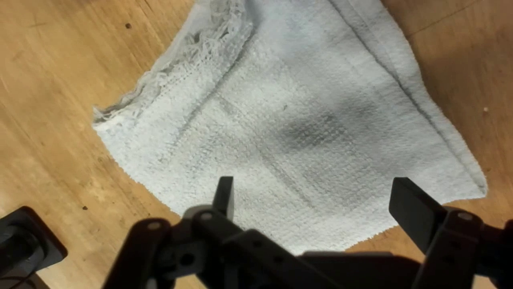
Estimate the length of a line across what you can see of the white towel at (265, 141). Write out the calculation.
True span ≈ 21.6 cm
Opposite edges: (162, 202), (413, 56)
Apparent span = √((413 − 162)² + (202 − 56)²) = 290 px
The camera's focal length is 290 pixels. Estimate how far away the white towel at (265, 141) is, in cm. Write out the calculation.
Distance = focal length × true span ÷ apparent span = 290 × 21.6 ÷ 290 = 21.6 cm
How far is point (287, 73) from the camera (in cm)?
19.8
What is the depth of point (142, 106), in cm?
19.5
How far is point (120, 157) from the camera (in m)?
0.225
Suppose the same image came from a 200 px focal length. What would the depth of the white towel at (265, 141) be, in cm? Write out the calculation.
Distance = focal length × true span ÷ apparent span = 200 × 21.6 ÷ 290 = 14.9 cm
